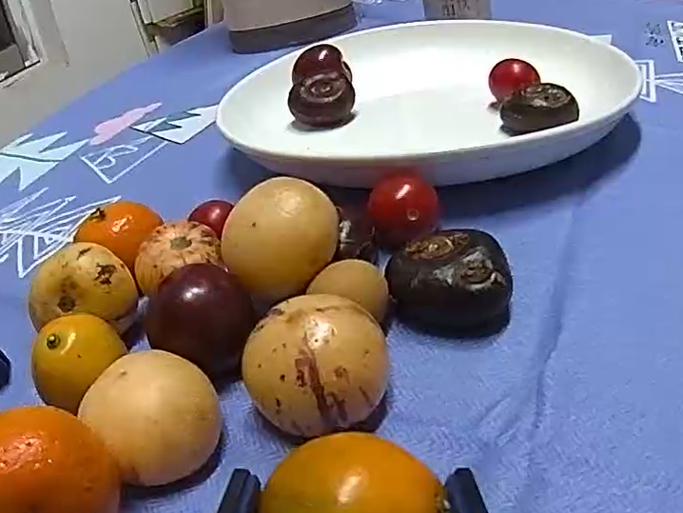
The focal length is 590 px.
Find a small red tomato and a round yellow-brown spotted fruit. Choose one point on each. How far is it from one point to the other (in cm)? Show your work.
Small red tomato: pixel (403, 203), depth ≈ 23.0 cm
Round yellow-brown spotted fruit: pixel (313, 362), depth ≈ 15.8 cm
Offset across the image ≈ 6.9 cm
Depth offset = 23.0 - 15.8 = 7.2 cm
Straight-line distance = sqrt(offset across the image^2 + depth offset^2) = sqrt(6.9^2 + 7.2^2) = 10.0 cm
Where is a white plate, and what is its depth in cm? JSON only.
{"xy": [424, 112], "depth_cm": 34.2}
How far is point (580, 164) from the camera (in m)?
0.27
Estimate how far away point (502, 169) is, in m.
0.24
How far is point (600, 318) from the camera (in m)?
0.19
